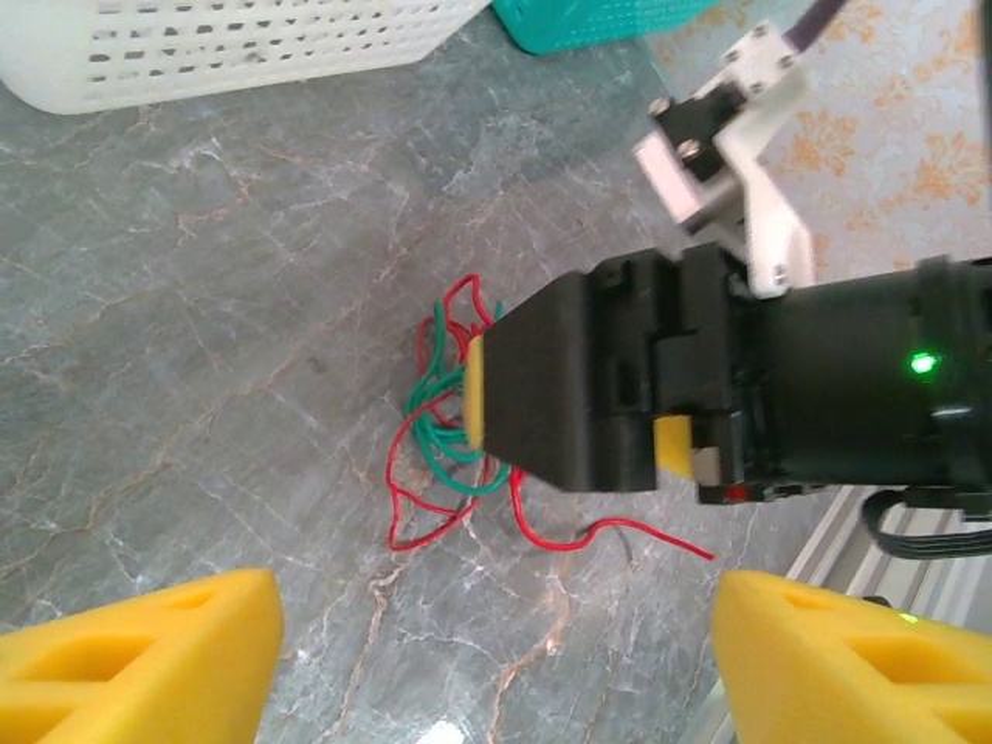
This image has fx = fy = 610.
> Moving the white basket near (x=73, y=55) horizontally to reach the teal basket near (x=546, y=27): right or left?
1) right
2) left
1
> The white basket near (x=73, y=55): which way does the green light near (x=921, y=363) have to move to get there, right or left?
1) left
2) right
1
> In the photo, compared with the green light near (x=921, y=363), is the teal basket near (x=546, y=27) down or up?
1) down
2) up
2
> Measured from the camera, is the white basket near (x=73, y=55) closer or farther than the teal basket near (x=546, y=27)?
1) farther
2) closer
2
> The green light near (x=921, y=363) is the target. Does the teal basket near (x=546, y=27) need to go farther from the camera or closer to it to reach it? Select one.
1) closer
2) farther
1
